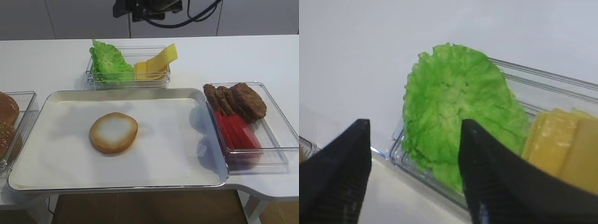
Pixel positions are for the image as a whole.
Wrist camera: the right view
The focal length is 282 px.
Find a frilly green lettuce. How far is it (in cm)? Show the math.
Position in the image: (460, 102)
Opposite edges: (402, 149), (505, 80)
Size in the image = √((505 − 402)² + (149 − 80)²) = 124 px
Real size ≈ 12.0 cm
Distance = focal length × real size ÷ size in the image = 282 × 12.0 ÷ 124 = 27.3 cm
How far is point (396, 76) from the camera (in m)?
0.415
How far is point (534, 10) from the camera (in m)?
0.373
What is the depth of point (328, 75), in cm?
47.7
